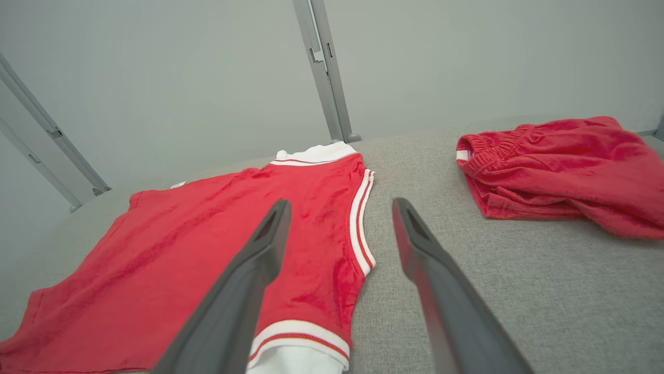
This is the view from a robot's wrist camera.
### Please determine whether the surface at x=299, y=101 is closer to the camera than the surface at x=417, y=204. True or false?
false

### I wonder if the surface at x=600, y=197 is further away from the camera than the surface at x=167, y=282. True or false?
false

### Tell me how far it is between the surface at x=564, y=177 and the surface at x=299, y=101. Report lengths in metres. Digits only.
0.642

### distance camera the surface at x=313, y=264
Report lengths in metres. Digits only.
0.217

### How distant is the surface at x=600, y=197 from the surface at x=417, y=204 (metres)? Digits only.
0.148

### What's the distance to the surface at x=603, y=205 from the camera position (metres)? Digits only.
0.195

